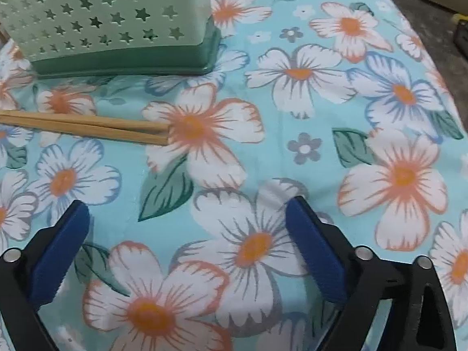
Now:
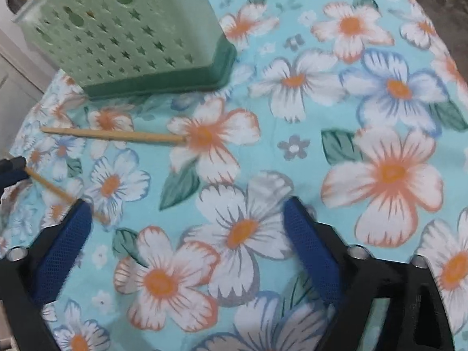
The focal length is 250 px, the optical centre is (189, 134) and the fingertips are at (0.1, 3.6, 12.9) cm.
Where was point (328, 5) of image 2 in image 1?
[326, 4]
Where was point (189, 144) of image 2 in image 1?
[173, 136]
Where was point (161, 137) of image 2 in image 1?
[135, 125]
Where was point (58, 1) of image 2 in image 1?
out of view
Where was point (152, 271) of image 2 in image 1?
[136, 301]
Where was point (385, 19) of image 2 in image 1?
[382, 26]
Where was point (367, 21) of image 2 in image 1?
[366, 25]
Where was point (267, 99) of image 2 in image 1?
[269, 91]
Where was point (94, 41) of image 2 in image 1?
[59, 2]
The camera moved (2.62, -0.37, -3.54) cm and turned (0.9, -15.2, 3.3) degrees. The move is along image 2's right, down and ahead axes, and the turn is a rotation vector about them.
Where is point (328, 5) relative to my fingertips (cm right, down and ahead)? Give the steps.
Same point in image 1: (326, 4)
Lens distortion: large, but it mostly cancels out here
Corrected for the turn = (326, 4) rotated by (-0.9, 15.2, -3.3) degrees = (418, -29)
Disparity in x = 418 − 328 = 90 px
Pixels from centre = 418 − 189 = 229 px
Depth = (focal length × move right − pixels from centre × move ahead) / disparity = (250 × 2.62 − 229 × (-3.54)) / 90 = (655 − (-810.66)) / 90 = 1465.66 / 90 = 16.3 cm
Right of the camera ≈ 11.6 cm
Down from the camera ≈ -10.7 cm
Offset = (right, down, depth) − fingertips = (11.6, -10.7, 16.3) − (0.1, 3.6, 12.9) = (11.5, -14.3, 3.4) cm
Is that point where the fingertips would close? no
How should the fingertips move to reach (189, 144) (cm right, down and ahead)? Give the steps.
Same point in image 1: (173, 136)
Lens distortion: small
Corrected for the turn = (173, 136) rotated by (-0.9, 15.2, -3.3) degrees = (240, 139)
Disparity in x = 240 − 189 = 51 px
Pixels from centre = 240 − 189 = 51 px
Depth = (focal length × move right − pixels from centre × move ahead) / disparity = (250 × 2.62 − 51 × (-3.54)) / 51 = (655 − (-180.54)) / 51 = 835.54 / 51 = 16.4 cm
Right of the camera = (x − centre x) × depth / focal length = (189 − 189) × 16.4 / 250 = 0.0 cm
Down from the camera = (y − centre y) × depth / focal length = (144 − 134) × 16.4 / 250 = 0.7 cm
Offset = (right, down, depth) − fingertips = (0.0, 0.7, 16.4) − (0.1, 3.6, 12.9) = (-0.1, -2.9, 3.5) cm
Is that point where the fingertips would close? no
